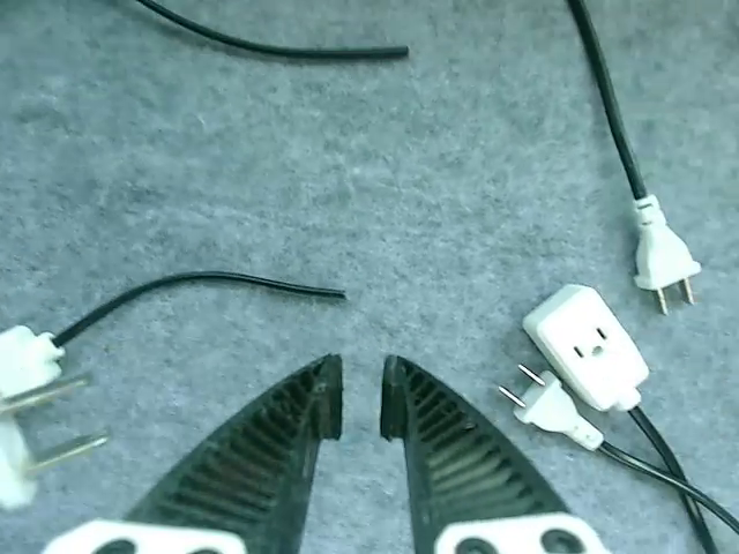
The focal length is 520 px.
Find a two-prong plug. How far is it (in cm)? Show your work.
Position in the image: (545, 406)
Opposite edges: (534, 425), (570, 397)
Size in the image = √((570 − 534)² + (425 − 397)²) = 46 px
True size ≈ 1.9 cm
Depth = focal length × true size / size in the image = 520 × 1.9 / 46 = 21.5 cm
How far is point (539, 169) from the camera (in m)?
0.23
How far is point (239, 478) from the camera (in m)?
0.09
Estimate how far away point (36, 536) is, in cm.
22.6
